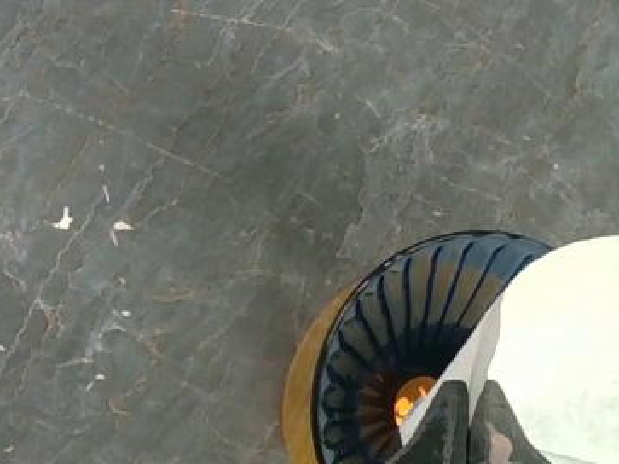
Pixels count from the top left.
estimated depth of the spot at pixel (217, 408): 0.368 m.
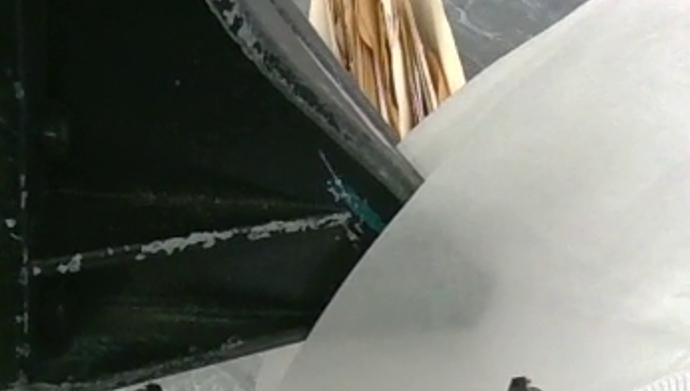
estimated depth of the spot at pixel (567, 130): 0.130 m.
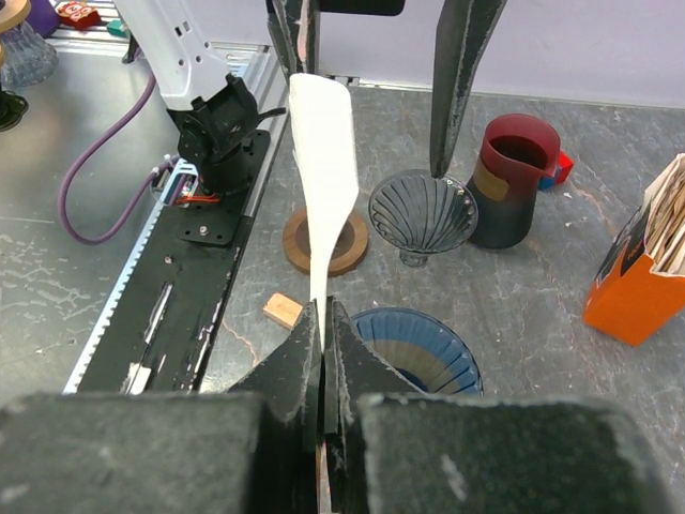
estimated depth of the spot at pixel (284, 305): 0.490 m.
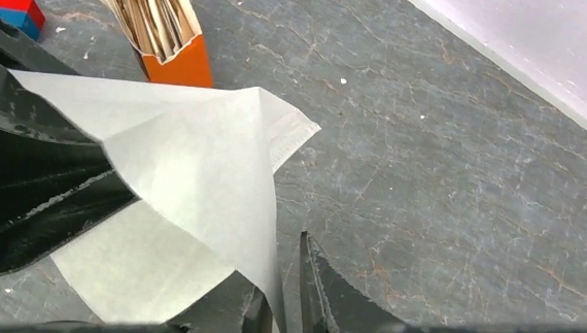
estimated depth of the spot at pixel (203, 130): 0.133 m.
